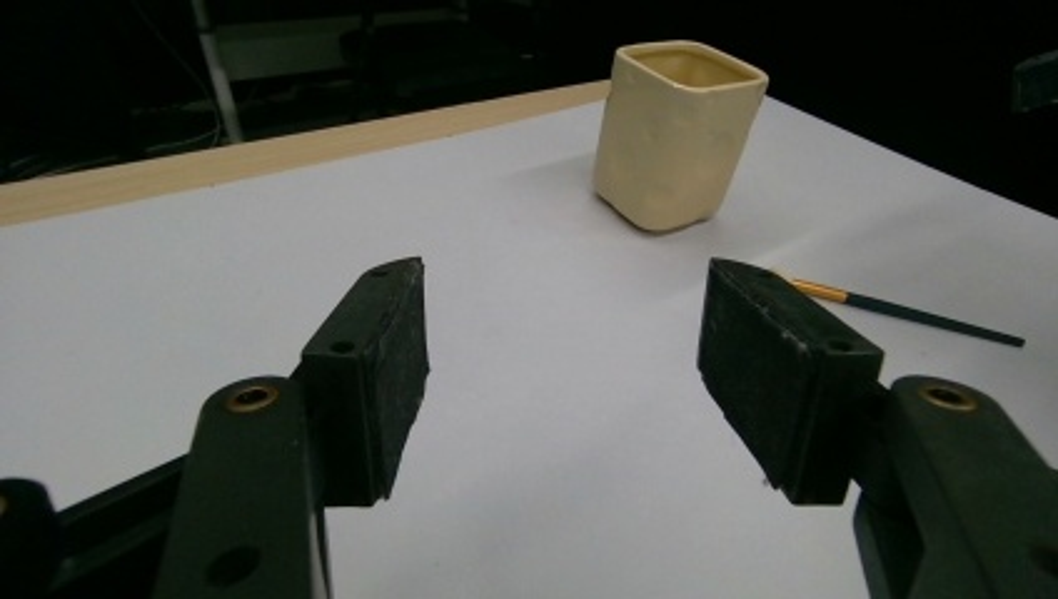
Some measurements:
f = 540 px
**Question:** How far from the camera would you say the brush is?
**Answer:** roughly 13.7 in

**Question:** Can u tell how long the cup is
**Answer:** roughly 5.5 in

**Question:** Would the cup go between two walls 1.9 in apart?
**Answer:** no

